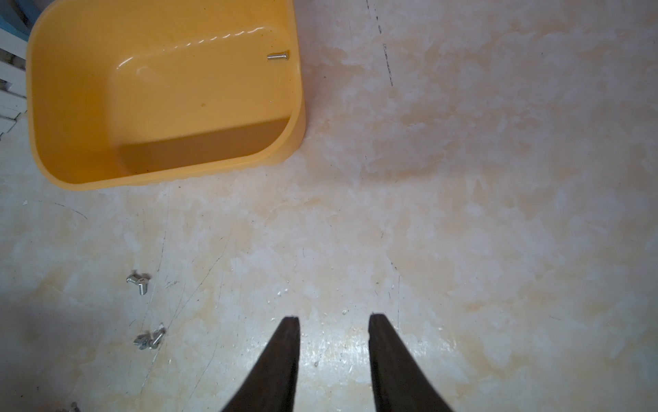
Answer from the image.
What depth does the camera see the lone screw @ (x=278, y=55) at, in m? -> 0.246 metres
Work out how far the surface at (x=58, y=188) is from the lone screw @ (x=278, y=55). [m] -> 0.299 metres
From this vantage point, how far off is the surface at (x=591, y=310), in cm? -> 20.9 centimetres
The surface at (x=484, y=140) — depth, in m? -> 0.225 metres
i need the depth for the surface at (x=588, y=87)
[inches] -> 8.6 inches
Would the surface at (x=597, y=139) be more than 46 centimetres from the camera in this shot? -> no
